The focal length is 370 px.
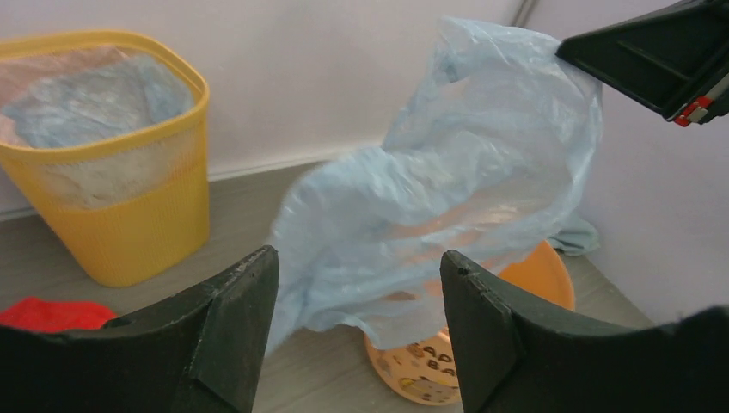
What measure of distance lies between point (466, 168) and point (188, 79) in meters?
0.435

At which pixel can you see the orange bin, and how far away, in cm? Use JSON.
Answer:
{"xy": [430, 366], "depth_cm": 44.7}

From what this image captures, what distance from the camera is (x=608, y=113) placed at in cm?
79.7

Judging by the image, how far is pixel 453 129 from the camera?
0.289m

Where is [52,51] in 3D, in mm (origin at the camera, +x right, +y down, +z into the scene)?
(-430, -217, 506)

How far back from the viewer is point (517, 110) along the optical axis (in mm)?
270

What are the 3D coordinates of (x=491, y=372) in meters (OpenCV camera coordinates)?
(0.031, 0.039, 0.089)

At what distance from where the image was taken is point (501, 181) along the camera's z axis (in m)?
0.271

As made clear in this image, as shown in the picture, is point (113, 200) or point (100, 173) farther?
point (113, 200)

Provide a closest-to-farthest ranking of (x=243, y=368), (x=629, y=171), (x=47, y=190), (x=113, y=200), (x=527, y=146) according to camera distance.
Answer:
(x=243, y=368) → (x=527, y=146) → (x=47, y=190) → (x=113, y=200) → (x=629, y=171)

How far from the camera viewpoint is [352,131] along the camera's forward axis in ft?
3.032

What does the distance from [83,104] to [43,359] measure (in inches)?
26.38

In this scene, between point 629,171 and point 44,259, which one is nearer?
point 44,259

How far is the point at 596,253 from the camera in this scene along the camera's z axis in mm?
883

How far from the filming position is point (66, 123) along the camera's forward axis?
547 millimetres

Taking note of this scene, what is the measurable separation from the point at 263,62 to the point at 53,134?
34.8cm

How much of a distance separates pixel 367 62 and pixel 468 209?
614mm

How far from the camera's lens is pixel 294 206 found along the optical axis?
28.9 centimetres
